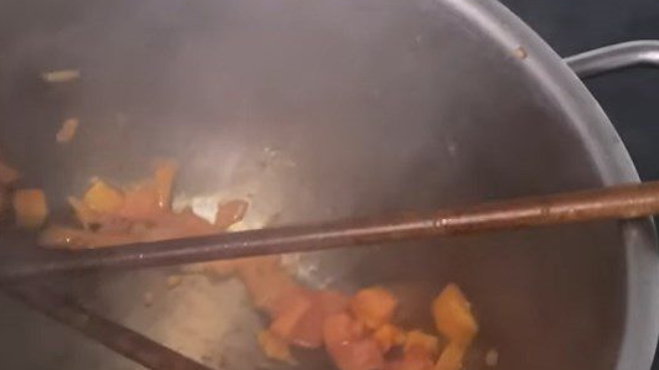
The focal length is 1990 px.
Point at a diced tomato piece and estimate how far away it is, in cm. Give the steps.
Location: (351, 344)
Endpoints: (326, 318), (373, 369)
Span in the image = sqrt((373 - 326)^2 + (369 - 318)^2) = 69 px
Actual span: about 1.7 cm
Distance = focal length * actual span / span in the image = 1990 * 1.7 / 69 = 49.0 cm
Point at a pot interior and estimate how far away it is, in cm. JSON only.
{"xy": [234, 119], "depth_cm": 50.2}
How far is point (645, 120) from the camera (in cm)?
51.5
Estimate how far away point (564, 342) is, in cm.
43.8
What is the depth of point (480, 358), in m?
0.476
